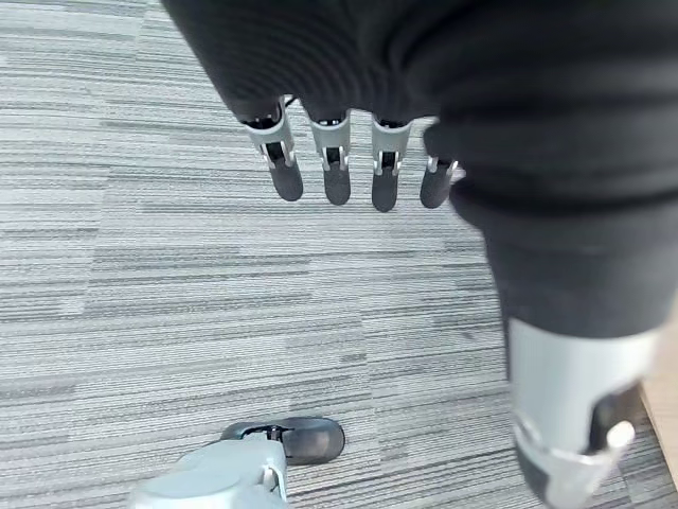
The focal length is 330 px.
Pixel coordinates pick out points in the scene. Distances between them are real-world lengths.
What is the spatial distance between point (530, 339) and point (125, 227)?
2.049 feet

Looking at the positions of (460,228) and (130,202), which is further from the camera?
(460,228)

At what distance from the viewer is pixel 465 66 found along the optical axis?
0.052 m

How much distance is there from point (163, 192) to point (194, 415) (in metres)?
0.374

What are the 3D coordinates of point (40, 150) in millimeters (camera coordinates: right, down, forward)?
(-522, -211, 562)

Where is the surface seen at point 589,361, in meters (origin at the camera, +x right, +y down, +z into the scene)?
(0.044, 0.016, 0.060)

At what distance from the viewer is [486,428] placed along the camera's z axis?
51.3 centimetres

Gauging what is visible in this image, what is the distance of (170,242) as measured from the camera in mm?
546

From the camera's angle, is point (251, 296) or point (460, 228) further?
point (460, 228)

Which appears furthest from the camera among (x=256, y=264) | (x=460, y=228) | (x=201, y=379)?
(x=460, y=228)

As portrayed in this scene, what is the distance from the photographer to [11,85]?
0.597 meters

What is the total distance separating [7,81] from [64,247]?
38.2 cm

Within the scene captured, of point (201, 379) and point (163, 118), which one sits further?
point (163, 118)

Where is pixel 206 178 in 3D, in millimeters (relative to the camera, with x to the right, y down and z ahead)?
(-256, -174, 606)

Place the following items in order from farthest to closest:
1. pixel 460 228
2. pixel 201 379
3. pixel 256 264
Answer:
1. pixel 460 228
2. pixel 256 264
3. pixel 201 379

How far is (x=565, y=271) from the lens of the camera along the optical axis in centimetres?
5.6

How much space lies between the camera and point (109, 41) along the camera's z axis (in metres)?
0.681

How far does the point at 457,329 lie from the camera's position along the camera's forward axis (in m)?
0.575

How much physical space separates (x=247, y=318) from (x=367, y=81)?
1.582 feet

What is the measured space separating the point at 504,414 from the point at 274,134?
22.05 inches

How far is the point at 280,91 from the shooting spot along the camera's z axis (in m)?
0.085

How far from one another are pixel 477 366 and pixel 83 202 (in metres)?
0.703

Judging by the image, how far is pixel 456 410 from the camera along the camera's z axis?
20.27 inches
